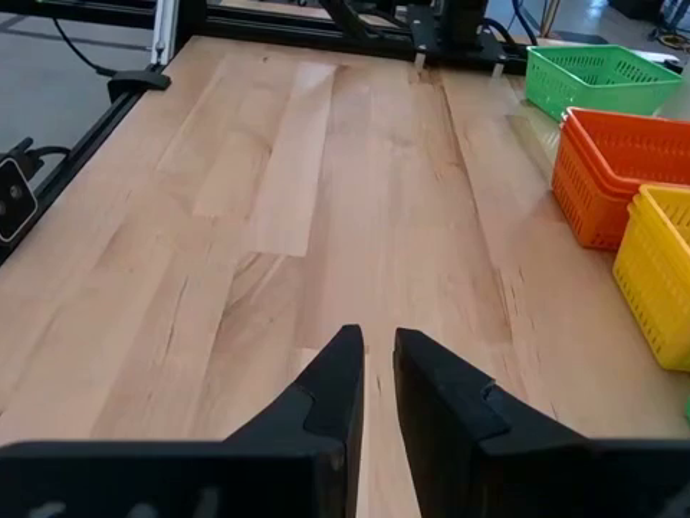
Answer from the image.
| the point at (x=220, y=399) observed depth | 248 mm. |
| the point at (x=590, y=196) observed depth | 363 mm. |
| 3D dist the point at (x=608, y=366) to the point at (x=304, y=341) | 193 mm. |
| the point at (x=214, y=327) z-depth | 281 mm. |
